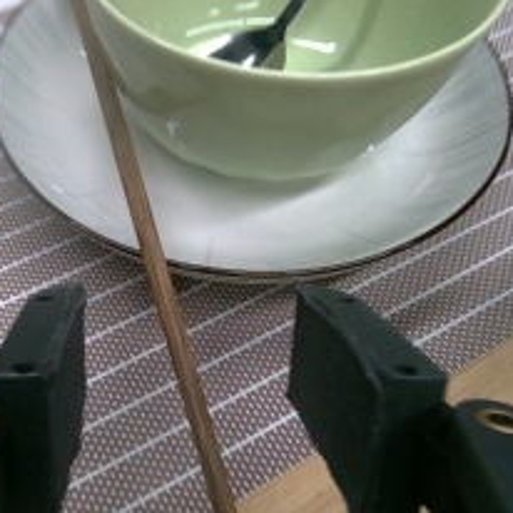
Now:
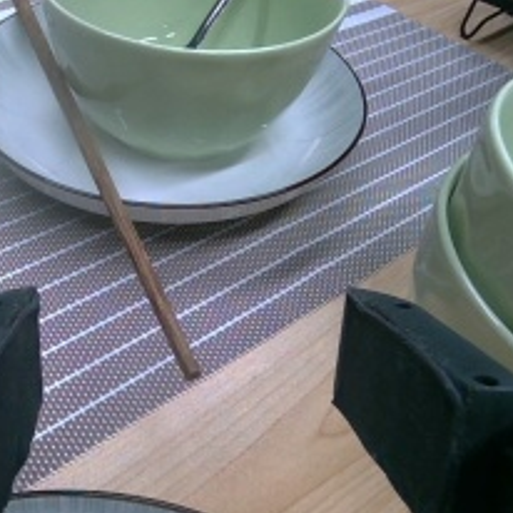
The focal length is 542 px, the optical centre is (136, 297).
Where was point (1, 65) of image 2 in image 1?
[38, 39]
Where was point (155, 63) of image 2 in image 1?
[221, 84]
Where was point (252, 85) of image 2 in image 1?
[356, 112]
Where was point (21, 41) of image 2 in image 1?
[67, 8]
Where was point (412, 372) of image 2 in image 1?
on the gripper
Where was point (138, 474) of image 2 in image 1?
out of view
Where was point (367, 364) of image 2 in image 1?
on the gripper
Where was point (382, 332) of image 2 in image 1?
on the gripper
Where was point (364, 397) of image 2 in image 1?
on the gripper
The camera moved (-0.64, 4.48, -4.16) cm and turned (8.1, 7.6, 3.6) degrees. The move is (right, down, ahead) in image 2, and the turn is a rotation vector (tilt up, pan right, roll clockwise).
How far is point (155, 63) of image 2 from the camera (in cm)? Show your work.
Same point in image 1: (221, 84)
Lens distortion: small
Corrected for the turn = (221, 84) rotated by (-8.1, -7.6, -3.6) degrees = (136, 168)
Parallax in y = 168 - 63 = 105 px
Pixels from centre = 168 - 297 = -129 px
Depth = (focal length · move down - pixels from centre · move ahead) / parallax = (542 · 4.48 - (-129) · (-4.16)) / 105 = (2428.16 - 536.64) / 105 = 1891.52 / 105 = 18.0 cm
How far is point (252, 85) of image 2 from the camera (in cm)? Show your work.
Same point in image 1: (356, 112)
Lens distortion: small
Corrected for the turn = (356, 112) rotated by (-8.1, -7.6, -3.6) degrees = (261, 190)
Parallax in y = 190 - 85 = 105 px
Pixels from centre = 190 - 297 = -107 px
Depth = (focal length · move down - pixels from centre · move ahead) / parallax = (542 · 4.48 - (-107) · (-4.16)) / 105 = (2428.16 - 445.12) / 105 = 1983.04 / 105 = 18.9 cm
